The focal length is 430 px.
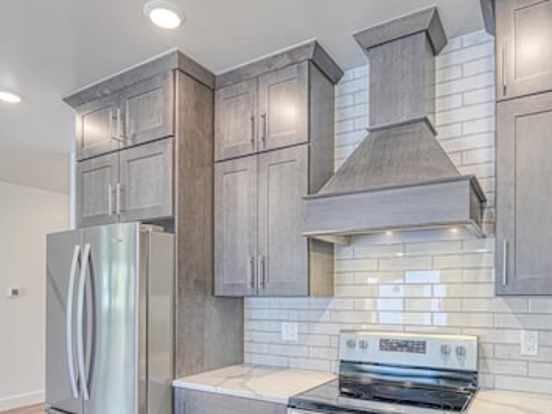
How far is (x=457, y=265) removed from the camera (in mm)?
2094

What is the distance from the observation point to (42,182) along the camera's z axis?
217 inches

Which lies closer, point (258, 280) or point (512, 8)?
point (512, 8)

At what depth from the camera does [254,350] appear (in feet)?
9.11

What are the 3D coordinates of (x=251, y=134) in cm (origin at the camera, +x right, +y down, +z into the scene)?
(-13, -41, 261)

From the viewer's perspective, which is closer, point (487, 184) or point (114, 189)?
point (487, 184)

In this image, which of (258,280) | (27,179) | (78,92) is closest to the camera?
(258,280)

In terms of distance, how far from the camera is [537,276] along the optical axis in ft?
5.19

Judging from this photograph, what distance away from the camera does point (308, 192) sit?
92.2 inches

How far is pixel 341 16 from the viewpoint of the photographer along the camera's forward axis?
2.15 metres

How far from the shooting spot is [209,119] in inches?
109

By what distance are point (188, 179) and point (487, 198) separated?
1.63m

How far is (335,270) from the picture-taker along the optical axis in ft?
8.23

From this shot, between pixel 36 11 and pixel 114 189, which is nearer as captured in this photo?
pixel 36 11

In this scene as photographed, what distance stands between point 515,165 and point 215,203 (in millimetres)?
1690

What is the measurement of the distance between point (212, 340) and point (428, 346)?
1.28m

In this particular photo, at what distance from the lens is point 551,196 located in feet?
5.22

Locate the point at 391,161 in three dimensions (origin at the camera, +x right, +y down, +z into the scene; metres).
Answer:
(0.55, -0.21, 2.04)

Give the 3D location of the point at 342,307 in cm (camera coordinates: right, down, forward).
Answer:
(40, 59, 245)

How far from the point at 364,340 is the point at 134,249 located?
1.29 metres

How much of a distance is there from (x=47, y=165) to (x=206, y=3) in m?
3.42

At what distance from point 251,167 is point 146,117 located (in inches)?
26.6

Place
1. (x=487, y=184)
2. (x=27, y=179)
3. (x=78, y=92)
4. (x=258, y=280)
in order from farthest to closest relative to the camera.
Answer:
(x=27, y=179) > (x=78, y=92) > (x=258, y=280) > (x=487, y=184)
